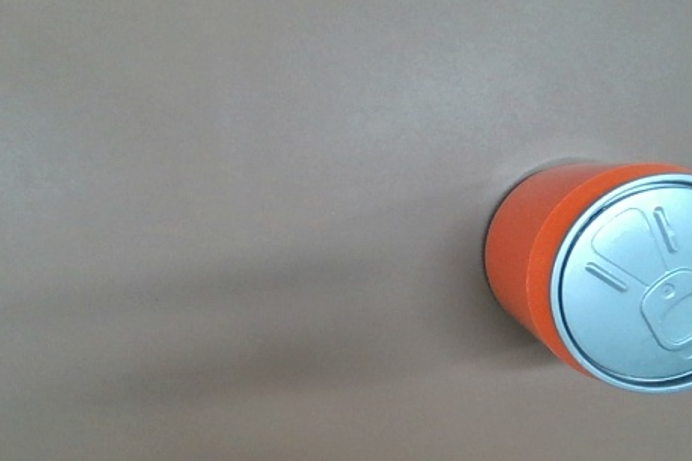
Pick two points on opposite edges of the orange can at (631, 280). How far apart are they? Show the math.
True size: about 16.8 cm
Edge pixels: (631, 164), (631, 389)
Size in pixels = 389 - 164 = 225 px
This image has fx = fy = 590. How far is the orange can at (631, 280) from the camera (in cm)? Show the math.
Distance from the camera = focal length * true size / size in pixels = 590 * 16.8 / 225 = 44.1 cm
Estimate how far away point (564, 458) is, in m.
0.667
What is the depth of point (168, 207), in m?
0.628
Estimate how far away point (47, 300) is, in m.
0.654
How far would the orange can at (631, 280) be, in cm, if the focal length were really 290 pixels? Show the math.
Distance from the camera = focal length * true size / size in pixels = 290 * 16.8 / 225 = 21.7 cm
